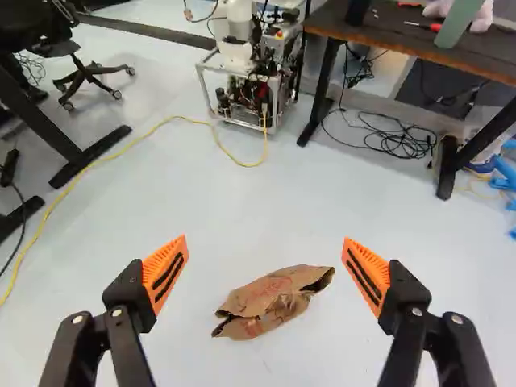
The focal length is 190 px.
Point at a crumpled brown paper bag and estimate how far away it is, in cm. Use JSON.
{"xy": [274, 300], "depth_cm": 54.1}
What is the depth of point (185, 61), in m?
1.865
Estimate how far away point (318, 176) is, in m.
1.140
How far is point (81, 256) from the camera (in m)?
0.894
